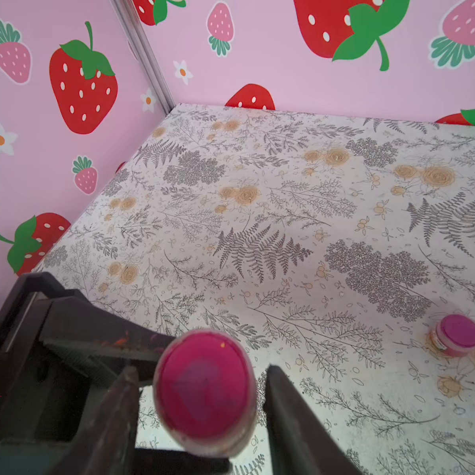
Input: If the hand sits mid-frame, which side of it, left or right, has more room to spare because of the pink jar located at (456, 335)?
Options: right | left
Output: left
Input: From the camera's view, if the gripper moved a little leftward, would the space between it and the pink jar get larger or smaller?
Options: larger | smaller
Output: larger
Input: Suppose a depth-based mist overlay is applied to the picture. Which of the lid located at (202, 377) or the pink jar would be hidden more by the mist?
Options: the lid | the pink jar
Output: the pink jar
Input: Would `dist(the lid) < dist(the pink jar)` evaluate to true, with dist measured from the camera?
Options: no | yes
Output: yes
